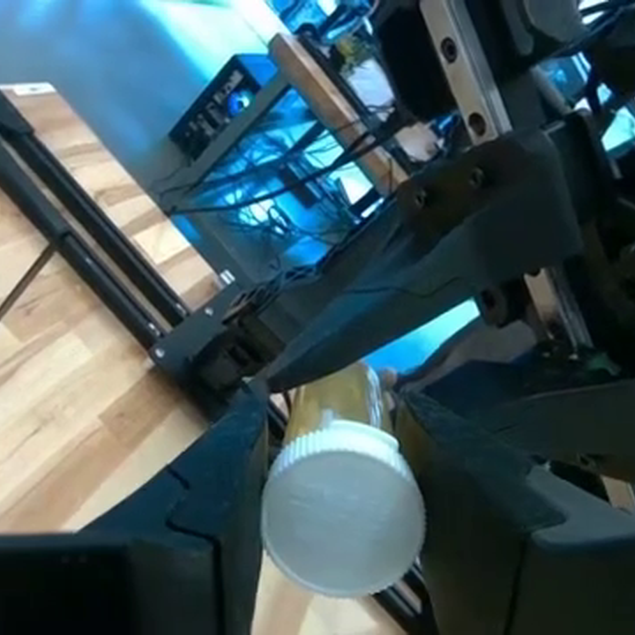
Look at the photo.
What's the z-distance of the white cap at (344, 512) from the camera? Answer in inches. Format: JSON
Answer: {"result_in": 3.4}
